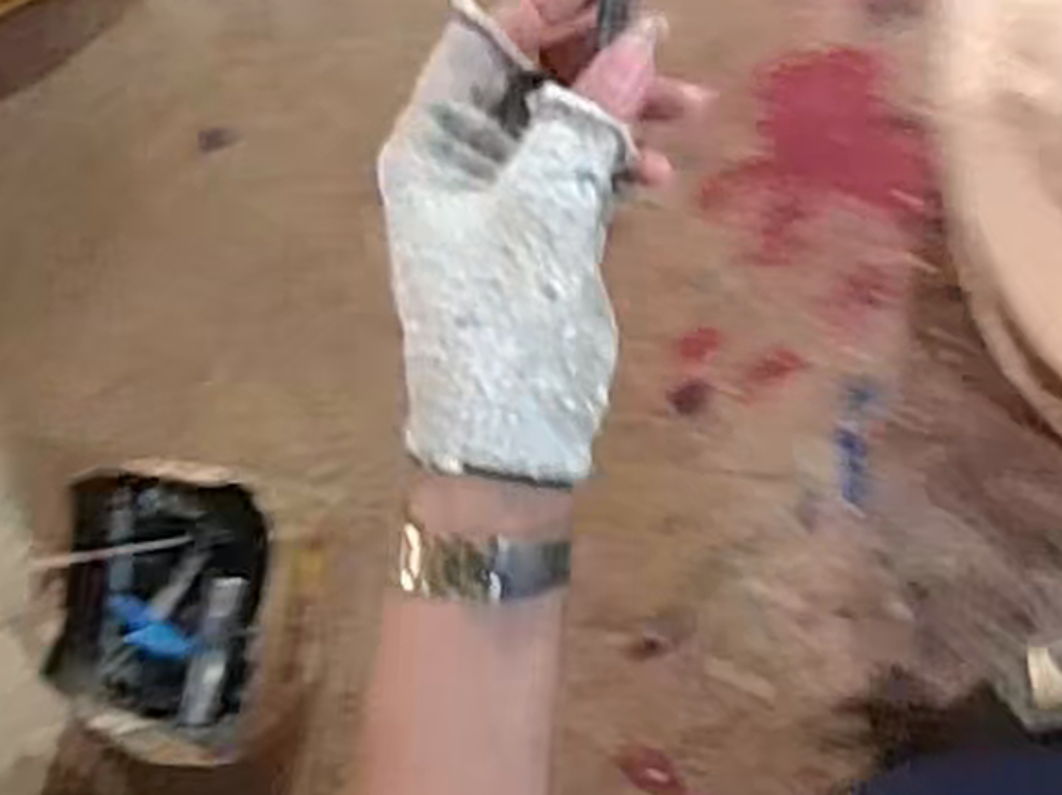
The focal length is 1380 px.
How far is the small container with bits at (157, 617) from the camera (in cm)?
65.2
